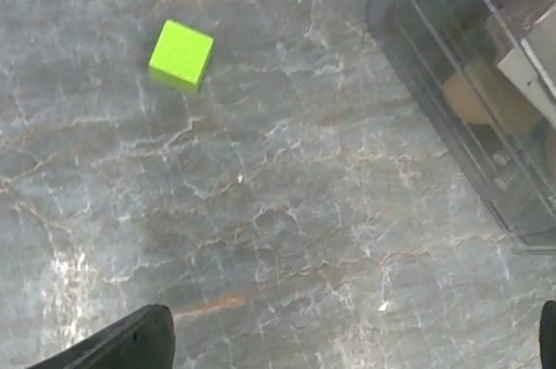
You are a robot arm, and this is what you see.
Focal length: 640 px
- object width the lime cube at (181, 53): 2.6 centimetres
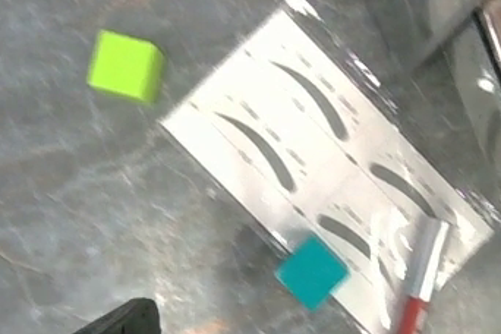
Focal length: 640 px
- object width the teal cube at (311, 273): 2.6 centimetres
